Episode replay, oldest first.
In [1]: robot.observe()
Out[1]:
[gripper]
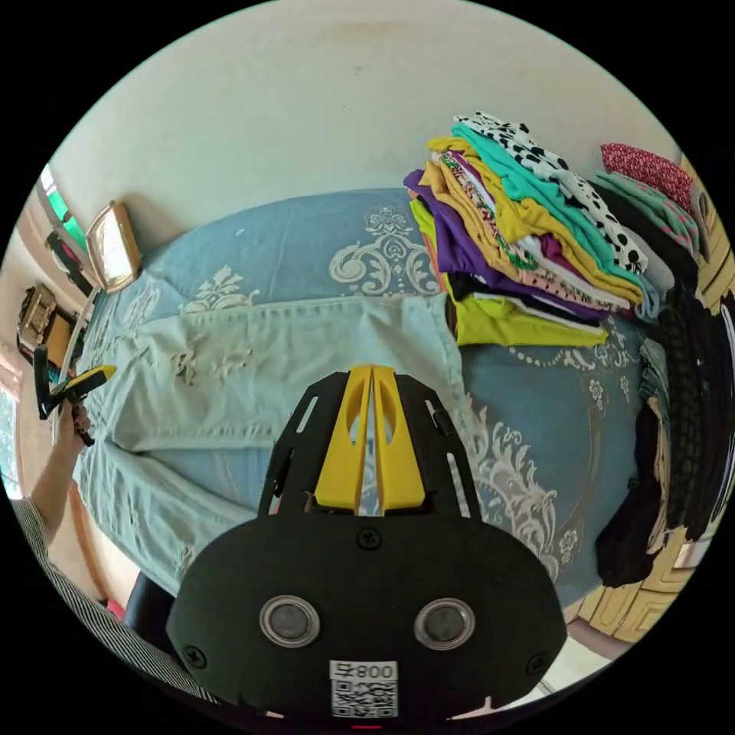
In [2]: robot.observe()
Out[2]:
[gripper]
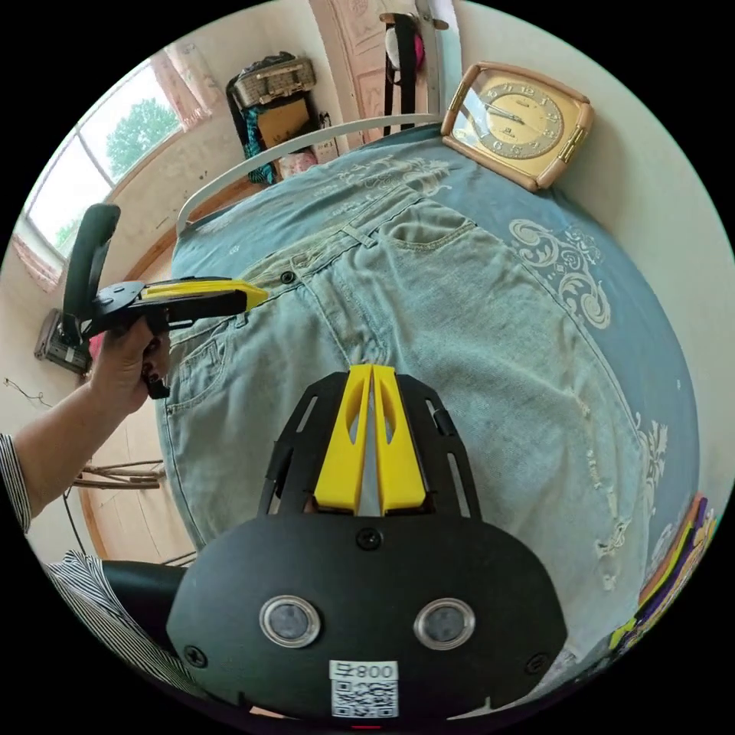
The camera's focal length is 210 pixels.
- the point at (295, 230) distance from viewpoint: 0.325 m.
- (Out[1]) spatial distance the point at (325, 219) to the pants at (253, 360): 0.379 m.
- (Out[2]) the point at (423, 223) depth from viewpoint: 0.266 m.
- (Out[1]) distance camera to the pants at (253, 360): 0.318 m.
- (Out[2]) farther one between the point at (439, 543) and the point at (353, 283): The point at (353, 283).
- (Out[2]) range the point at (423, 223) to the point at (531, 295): 0.184 m.
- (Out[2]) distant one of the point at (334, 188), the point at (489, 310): The point at (334, 188).
